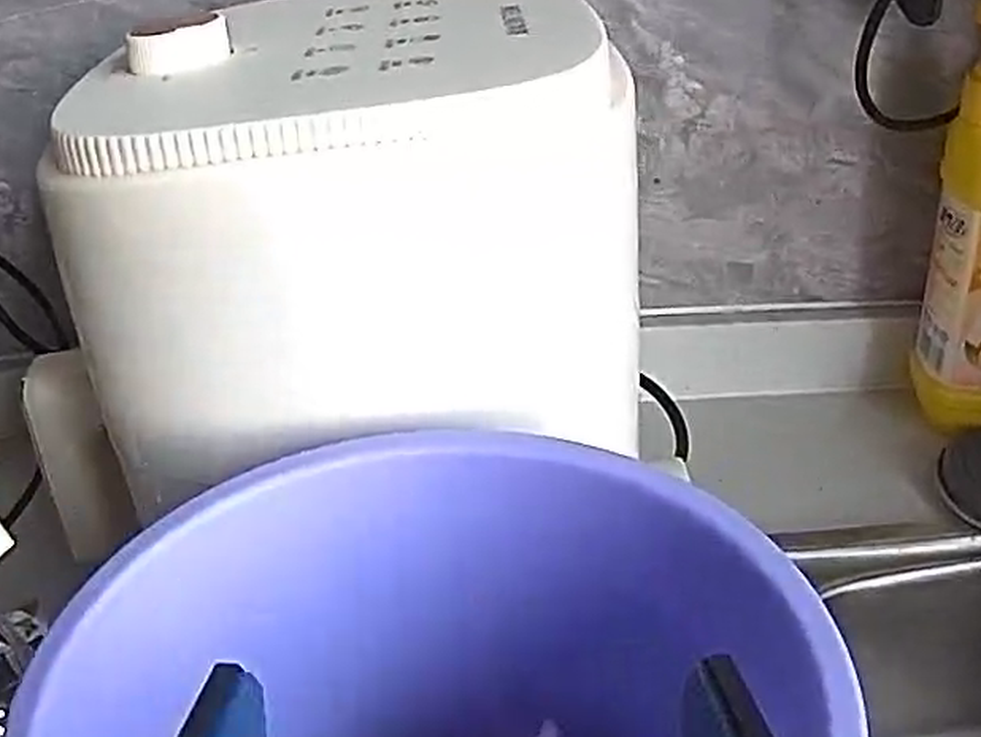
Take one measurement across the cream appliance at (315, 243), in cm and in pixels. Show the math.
Actual size ~ 18.0 cm
Edges: (64, 277), (636, 200)
Size in pixels = sqrt((636 - 64)**2 + (277 - 200)**2) = 577 px
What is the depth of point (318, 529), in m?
0.276
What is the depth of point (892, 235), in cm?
50.4
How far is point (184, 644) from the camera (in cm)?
25.7
